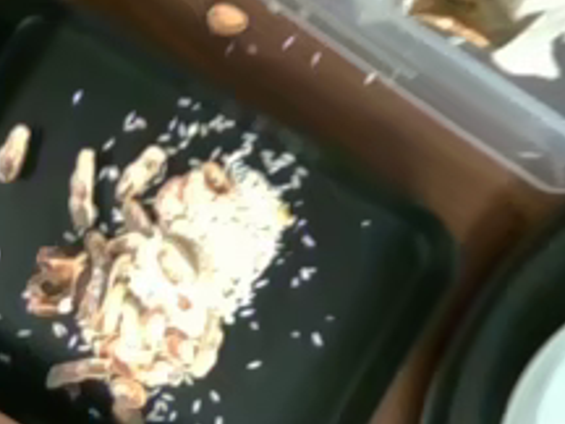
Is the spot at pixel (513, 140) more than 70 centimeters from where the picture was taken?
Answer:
no
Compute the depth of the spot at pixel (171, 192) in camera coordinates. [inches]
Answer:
approx. 17.6 inches
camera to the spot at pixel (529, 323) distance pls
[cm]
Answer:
approx. 44.3 centimeters
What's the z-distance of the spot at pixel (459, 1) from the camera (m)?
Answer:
approx. 0.413 meters
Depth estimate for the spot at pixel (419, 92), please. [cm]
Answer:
approx. 45.2 centimeters
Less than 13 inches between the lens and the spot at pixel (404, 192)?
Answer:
no
